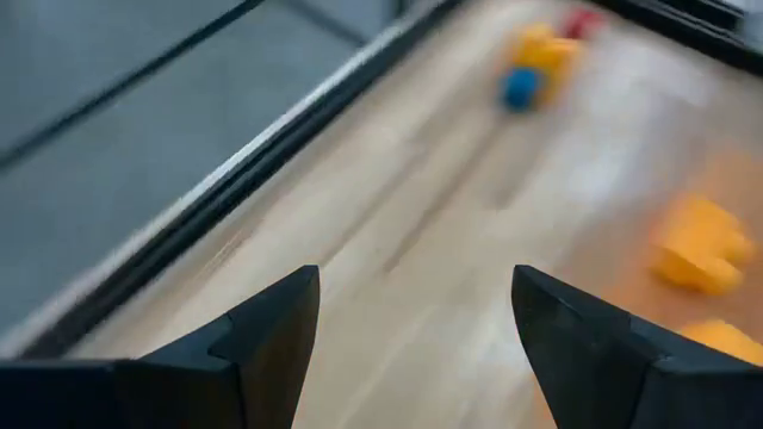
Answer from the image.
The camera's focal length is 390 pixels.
**If the arm picks up objects in order from the right of the image to the left, which does it grab first, the tiny orange block @ 703,244 or the blue block @ 522,82?**
the tiny orange block

**If I nudge the blue block @ 522,82 horizontally to increase its separation from the gripper, does it move right or left?**
right

**After the wrist spins the camera 360 degrees about its viewing axis, where does the tiny orange block @ 703,244 appear, left or right?**
right

